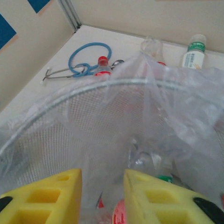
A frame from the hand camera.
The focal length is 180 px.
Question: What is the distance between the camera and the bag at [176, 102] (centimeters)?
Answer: 15.9

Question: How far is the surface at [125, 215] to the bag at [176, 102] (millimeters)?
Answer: 130

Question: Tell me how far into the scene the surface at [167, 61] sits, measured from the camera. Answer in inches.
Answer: 21.1

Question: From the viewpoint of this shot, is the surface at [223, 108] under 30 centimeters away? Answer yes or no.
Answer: yes

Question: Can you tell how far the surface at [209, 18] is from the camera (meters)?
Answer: 0.462

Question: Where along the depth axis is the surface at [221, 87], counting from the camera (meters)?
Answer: 0.141

